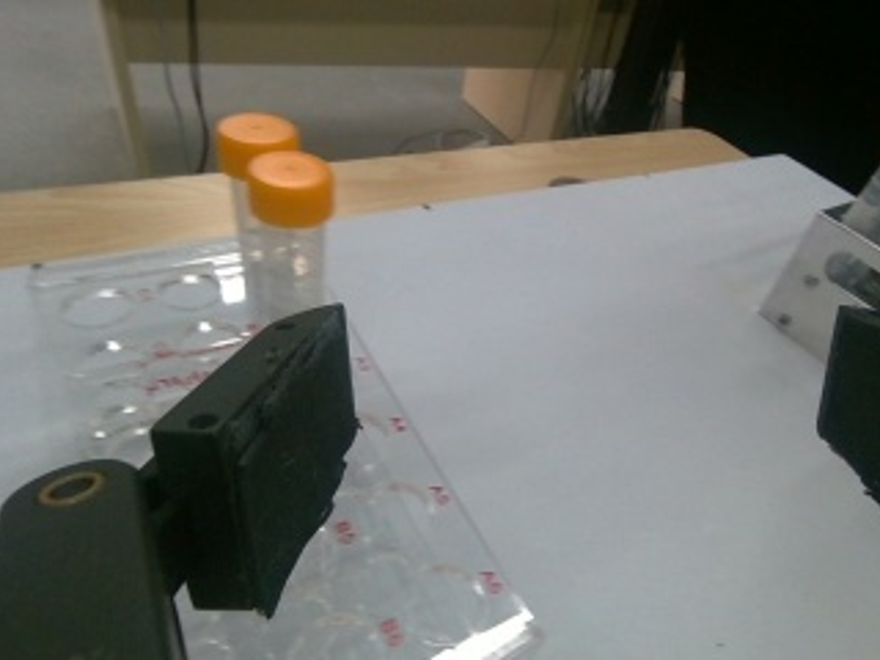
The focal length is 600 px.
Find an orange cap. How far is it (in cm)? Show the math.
Pixel: (257, 133)
Edges: (218, 145), (298, 145)
Apparent size = 298 - 218 = 80 px
Actual size ~ 2.0 cm
Depth = focal length * actual size / apparent size = 600 * 2.0 / 80 = 15.0 cm
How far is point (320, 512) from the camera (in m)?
0.085
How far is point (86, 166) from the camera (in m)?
1.459
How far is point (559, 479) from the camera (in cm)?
24.4
